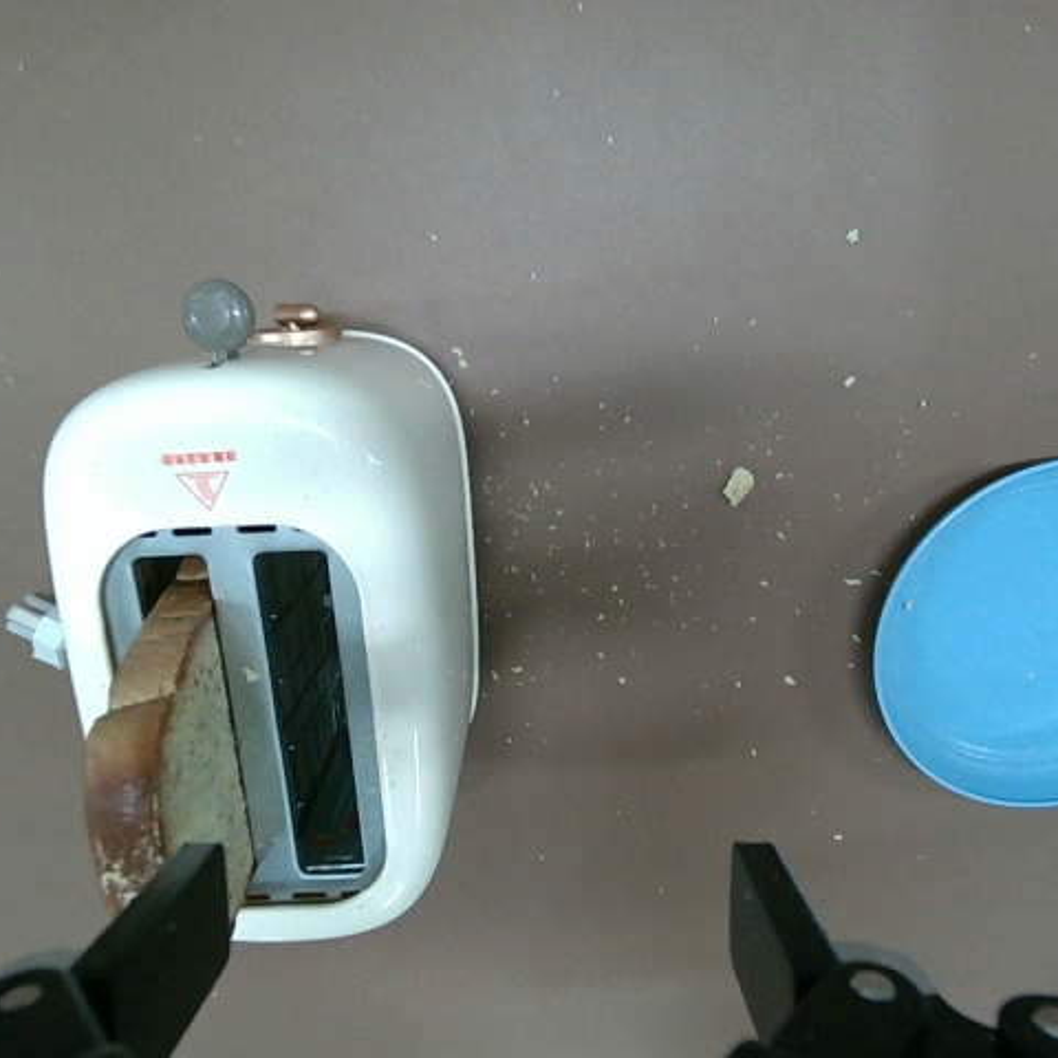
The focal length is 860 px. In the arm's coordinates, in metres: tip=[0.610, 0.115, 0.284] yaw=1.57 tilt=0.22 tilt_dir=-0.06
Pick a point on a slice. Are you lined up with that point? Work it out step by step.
Slice: pixel (164, 787)
Where the gripper would land: (522, 485)
Error right in the picture ≈ -0.095 m
Error up in the picture ≈ -0.028 m
Picture right, in the arm's axes = (cos(yaw), sin(yaw)) = (cos(1.57), sin(1.57)) = (0.001, 1.000)
Picture up, in the arm's axes = (-sin(yaw), cos(yaw)) = (-1.000, 0.001)
Move = error right × picture right + error up × picture up = -0.095 × (0.001, 1.000) + (-0.028) × (-1.000, 0.001) = (0.028, -0.095) m
Target = tip + move = (0.610, 0.115) + (0.028, -0.095) = (0.638, 0.020) m
Distance to move = √(0.028² + (-0.095)²) = 0.099 m
Lined up (within 0.02 m)? 0.099 ≥ 0.02, so no
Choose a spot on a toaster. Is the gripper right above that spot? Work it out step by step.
Toaster: pixel (292, 457)
Where the gripper would land: (522, 485)
Error right in the picture ≈ -0.068 m
Error up in the picture ≈ 0.052 m
Picture right, in the arm's axes = (cos(yaw), sin(yaw)) = (cos(1.57), sin(1.57)) = (0.001, 1.000)
Picture up, in the arm's axes = (-sin(yaw), cos(yaw)) = (-1.000, 0.001)
Move = error right × picture right + error up × picture up = -0.068 × (0.001, 1.000) + 0.052 × (-1.000, 0.001) = (-0.052, -0.068) m
Target = tip + move = (0.610, 0.115) + (-0.052, -0.068) = (0.558, 0.047) m
Distance to move = √((-0.052)² + (-0.068)²) = 0.086 m
Lined up (within 0.02 m)? 0.086 ≥ 0.02, so no
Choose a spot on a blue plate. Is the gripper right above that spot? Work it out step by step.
Blue plate: pixel (1054, 633)
Where the gripper would land: (522, 485)
Error right in the picture ≈ 0.287 m
Error up in the picture ≈ -0.086 m
Picture right, in the arm's axes = (cos(yaw), sin(yaw)) = (cos(1.57), sin(1.57)) = (0.001, 1.000)
Picture up, in the arm's axes = (-sin(yaw), cos(yaw)) = (-1.000, 0.001)
Move = error right × picture right + error up × picture up = 0.287 × (0.001, 1.000) + (-0.086) × (-1.000, 0.001) = (0.086, 0.287) m
Target = tip + move = (0.610, 0.115) + (0.086, 0.287) = (0.696, 0.402) m
Distance to move = √(0.086² + 0.287²) = 0.300 m
Lined up (within 0.02 m)? 0.300 ≥ 0.02, so no
